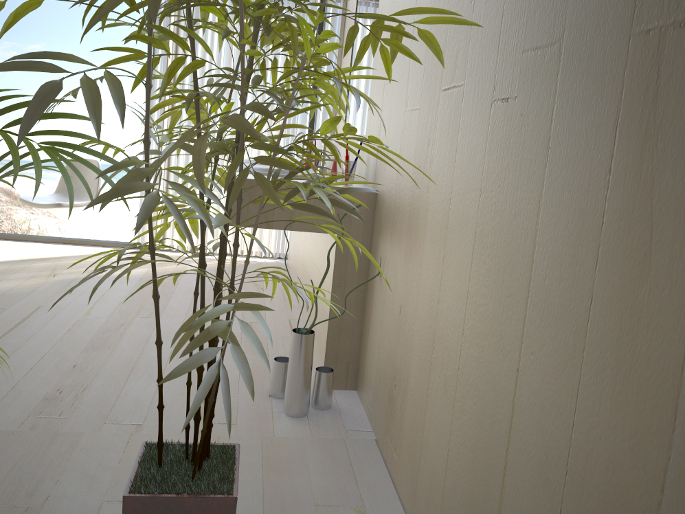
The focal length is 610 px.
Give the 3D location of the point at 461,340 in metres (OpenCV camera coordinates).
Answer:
(0.25, 0.18, 1.30)

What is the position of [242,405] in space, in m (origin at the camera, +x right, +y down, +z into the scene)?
(-0.35, 0.51, 2.15)

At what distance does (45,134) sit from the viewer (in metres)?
1.00

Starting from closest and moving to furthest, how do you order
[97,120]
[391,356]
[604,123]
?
[97,120] < [604,123] < [391,356]

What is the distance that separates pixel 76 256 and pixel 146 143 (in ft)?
11.7

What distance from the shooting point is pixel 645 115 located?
729 millimetres

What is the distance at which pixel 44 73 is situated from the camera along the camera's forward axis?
13292 millimetres

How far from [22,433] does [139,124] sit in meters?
13.4

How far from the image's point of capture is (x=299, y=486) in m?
1.68

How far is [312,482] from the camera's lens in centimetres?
171

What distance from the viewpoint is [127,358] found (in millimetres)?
2466

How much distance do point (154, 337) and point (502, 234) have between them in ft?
6.61

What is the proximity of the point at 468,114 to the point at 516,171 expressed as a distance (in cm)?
31

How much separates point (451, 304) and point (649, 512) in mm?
710

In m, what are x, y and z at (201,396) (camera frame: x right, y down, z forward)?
(-0.19, 0.19, 0.83)

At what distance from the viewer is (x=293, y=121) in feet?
15.1

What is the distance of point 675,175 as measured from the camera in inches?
26.5

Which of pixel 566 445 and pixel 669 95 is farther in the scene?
pixel 566 445

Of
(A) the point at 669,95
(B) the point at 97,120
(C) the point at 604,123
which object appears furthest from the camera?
(C) the point at 604,123

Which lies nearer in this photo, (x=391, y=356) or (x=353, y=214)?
(x=353, y=214)

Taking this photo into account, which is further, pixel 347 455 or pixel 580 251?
pixel 347 455

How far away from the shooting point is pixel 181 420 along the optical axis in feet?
6.54

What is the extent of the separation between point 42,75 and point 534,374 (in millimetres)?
14761
